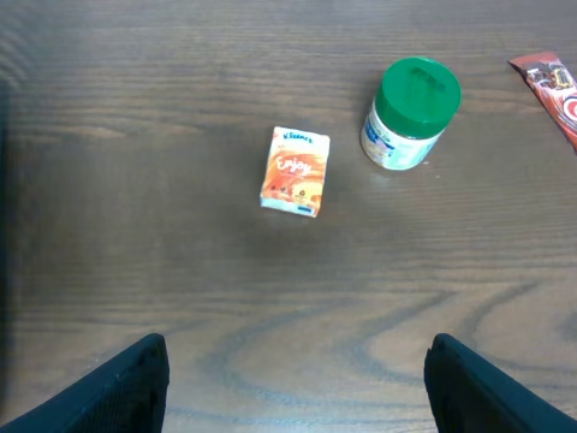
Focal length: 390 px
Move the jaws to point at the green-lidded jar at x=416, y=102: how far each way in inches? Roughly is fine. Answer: Right: 4 inches, up: 1 inch.
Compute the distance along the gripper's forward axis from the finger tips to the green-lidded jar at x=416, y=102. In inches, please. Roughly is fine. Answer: 10 inches.
